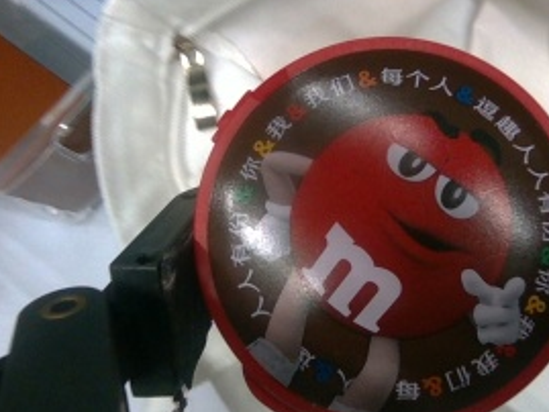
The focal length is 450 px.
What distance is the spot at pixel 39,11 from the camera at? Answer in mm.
258 mm
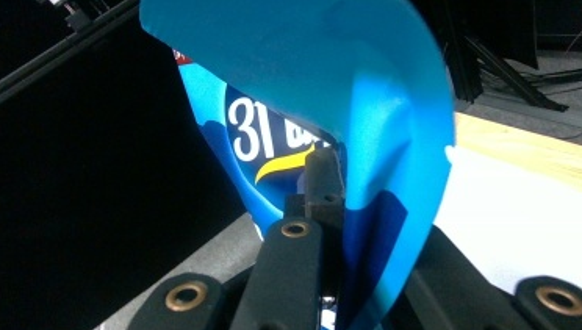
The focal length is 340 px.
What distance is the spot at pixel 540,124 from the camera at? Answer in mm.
1189 mm
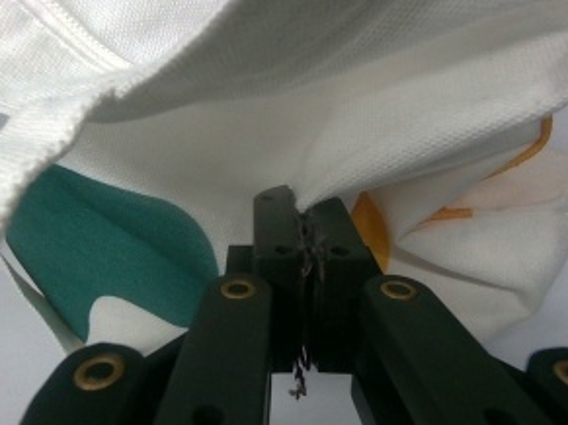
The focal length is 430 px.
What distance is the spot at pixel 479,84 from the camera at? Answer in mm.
93 mm
